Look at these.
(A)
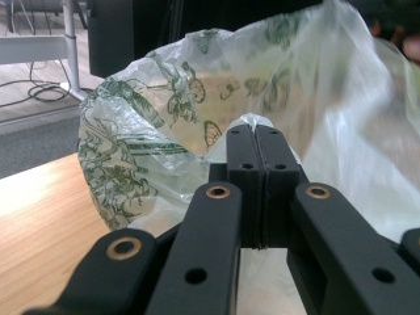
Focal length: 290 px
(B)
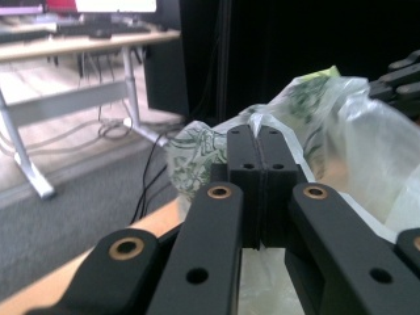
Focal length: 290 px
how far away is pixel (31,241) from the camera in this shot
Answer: about 4.5 ft
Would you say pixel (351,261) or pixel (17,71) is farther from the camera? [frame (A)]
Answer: pixel (17,71)
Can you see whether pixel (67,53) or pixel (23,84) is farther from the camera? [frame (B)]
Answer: pixel (23,84)
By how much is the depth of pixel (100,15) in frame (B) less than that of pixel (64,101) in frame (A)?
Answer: 1.0 ft
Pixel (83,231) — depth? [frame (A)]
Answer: about 1.4 ft
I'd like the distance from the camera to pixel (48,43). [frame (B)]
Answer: about 4.5 ft
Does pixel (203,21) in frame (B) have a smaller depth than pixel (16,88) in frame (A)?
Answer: yes
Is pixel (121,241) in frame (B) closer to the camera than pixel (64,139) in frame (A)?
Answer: yes
